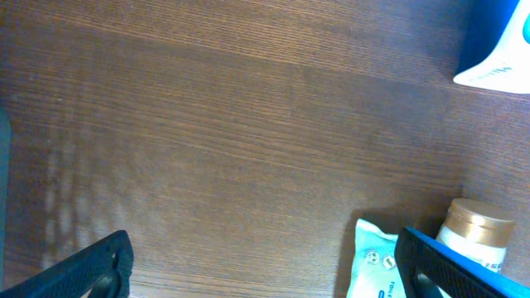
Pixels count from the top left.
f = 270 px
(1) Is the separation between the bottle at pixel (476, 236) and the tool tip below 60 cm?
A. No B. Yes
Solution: B.
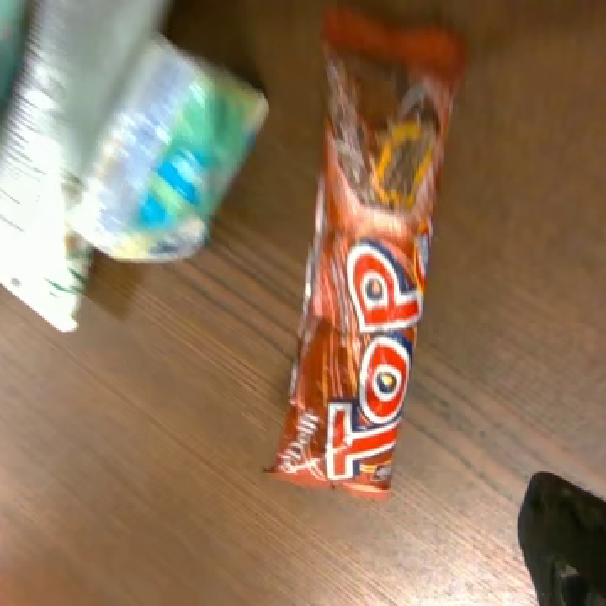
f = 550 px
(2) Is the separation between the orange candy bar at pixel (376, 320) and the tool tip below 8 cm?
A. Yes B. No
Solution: B.
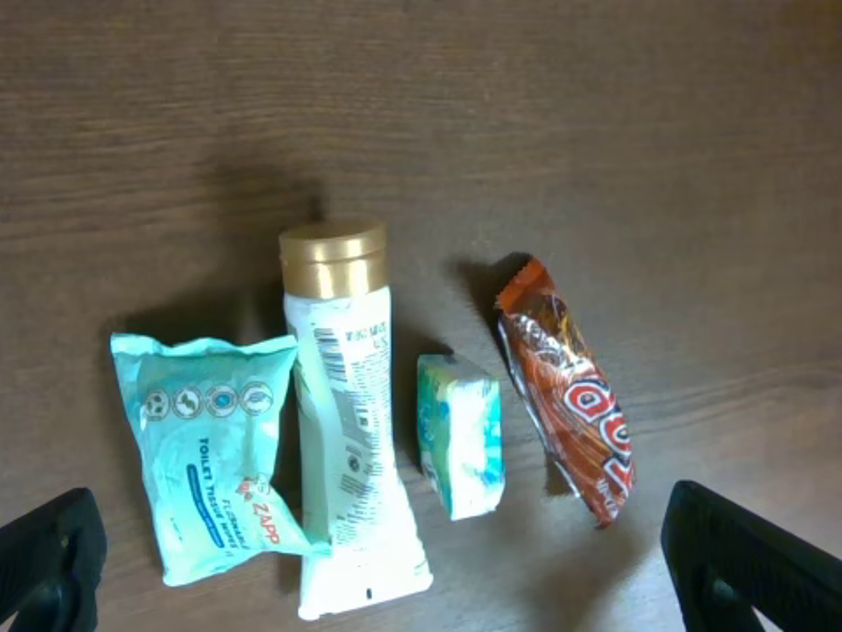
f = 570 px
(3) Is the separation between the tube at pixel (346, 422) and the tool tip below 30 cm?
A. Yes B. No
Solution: A.
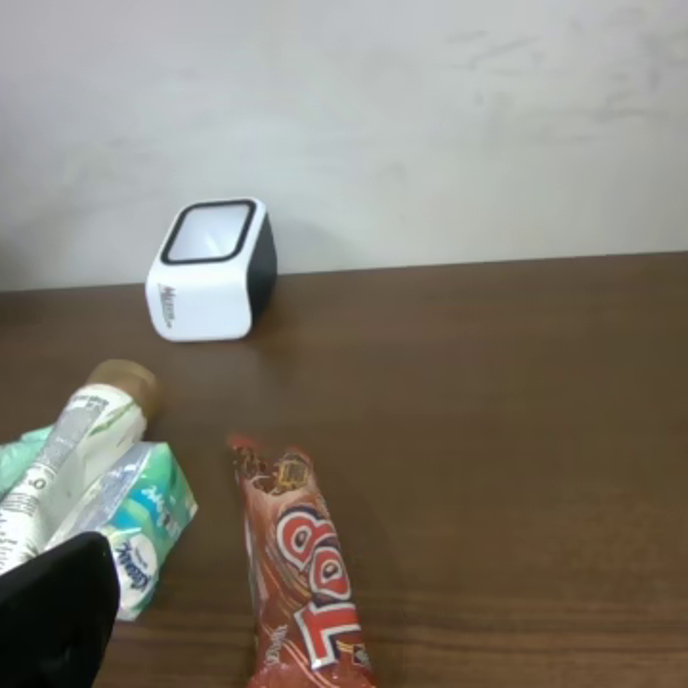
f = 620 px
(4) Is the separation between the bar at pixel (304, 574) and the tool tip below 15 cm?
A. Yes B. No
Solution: B.
